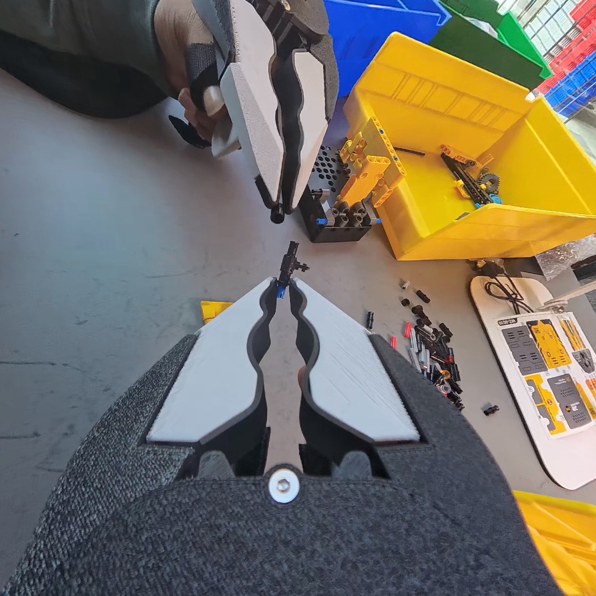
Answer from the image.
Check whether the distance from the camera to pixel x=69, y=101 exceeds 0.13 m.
yes
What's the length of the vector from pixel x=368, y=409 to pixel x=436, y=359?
0.226 m
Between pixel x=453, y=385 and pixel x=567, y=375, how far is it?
0.173 m
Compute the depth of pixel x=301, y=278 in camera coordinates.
0.247 m
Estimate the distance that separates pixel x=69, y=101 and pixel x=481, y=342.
0.443 m
